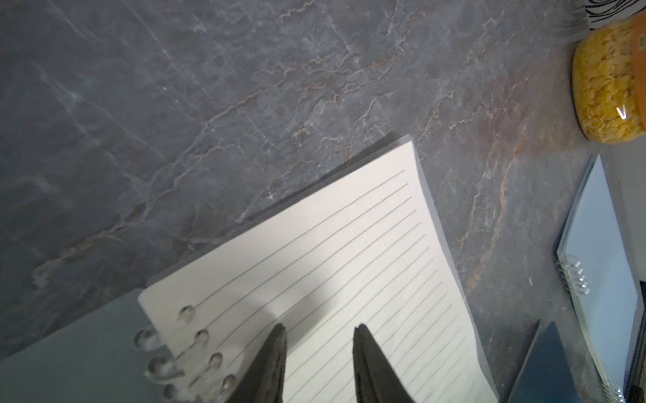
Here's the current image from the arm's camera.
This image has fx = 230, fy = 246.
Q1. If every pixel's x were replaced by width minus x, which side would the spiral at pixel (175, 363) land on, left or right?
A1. Right.

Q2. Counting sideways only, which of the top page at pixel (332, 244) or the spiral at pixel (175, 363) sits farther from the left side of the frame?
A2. The top page.

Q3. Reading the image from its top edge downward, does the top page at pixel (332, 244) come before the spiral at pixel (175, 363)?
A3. Yes.

